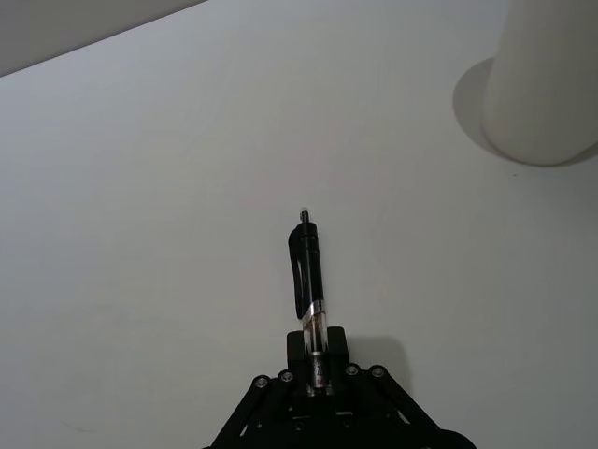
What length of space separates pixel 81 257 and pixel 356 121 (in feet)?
0.58

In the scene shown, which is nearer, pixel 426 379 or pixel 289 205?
pixel 426 379

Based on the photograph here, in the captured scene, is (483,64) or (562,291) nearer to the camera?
(562,291)

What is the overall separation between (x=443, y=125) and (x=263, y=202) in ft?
0.39

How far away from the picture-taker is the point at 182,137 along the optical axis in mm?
237

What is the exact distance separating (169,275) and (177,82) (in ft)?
0.48

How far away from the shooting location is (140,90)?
0.26 m

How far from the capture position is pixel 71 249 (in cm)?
20.3

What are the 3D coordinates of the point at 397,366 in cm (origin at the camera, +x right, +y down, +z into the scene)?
(4.4, 6.7, 16.8)

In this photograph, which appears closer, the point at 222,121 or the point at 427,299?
the point at 427,299

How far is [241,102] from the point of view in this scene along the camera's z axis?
245 millimetres

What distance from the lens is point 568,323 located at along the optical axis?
0.17m

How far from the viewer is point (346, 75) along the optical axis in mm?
245

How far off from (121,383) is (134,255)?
6.4cm

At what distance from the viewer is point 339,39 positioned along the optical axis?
261 mm

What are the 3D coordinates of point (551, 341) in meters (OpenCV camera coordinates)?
(0.115, 0.056, 0.167)

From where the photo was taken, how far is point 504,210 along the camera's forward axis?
0.20 meters
